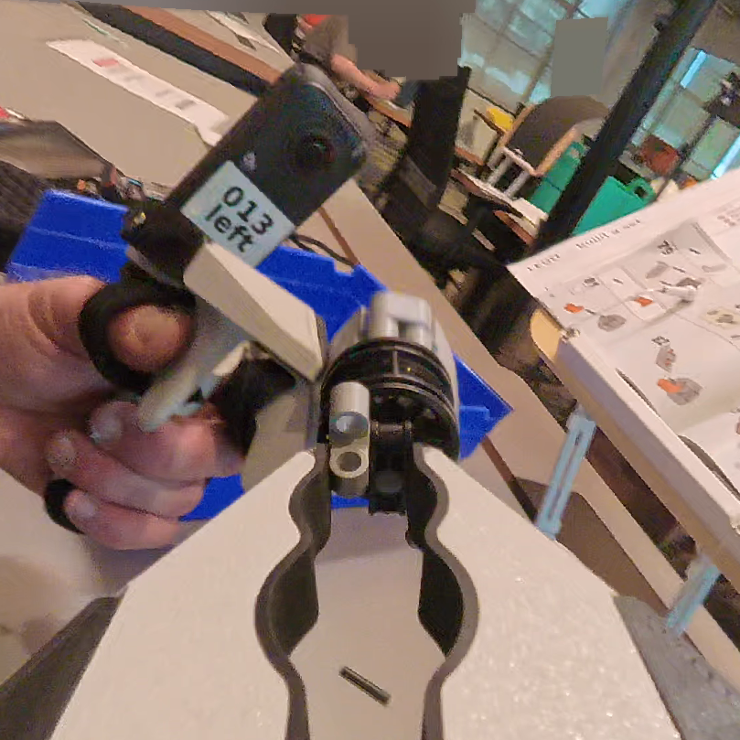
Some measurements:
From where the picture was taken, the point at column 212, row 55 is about 1980 mm away.
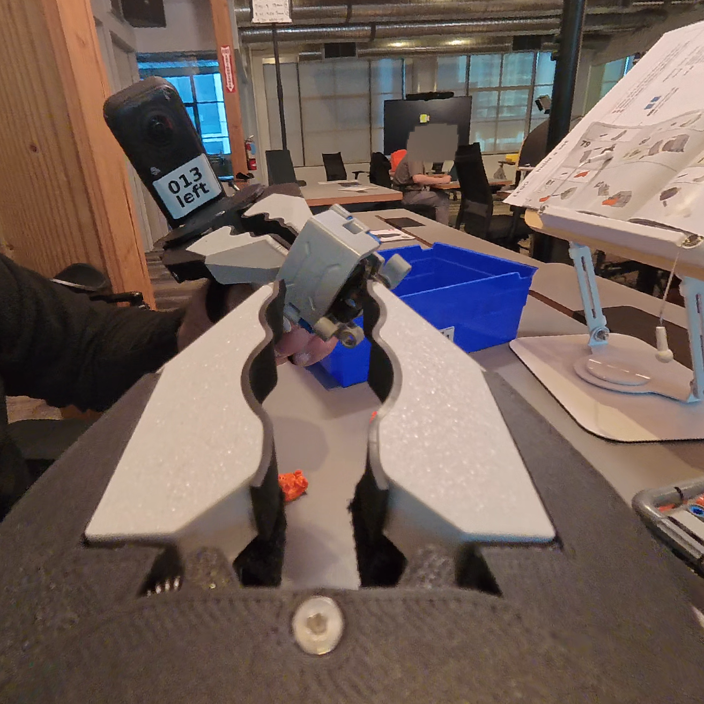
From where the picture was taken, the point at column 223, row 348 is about 98 mm away.
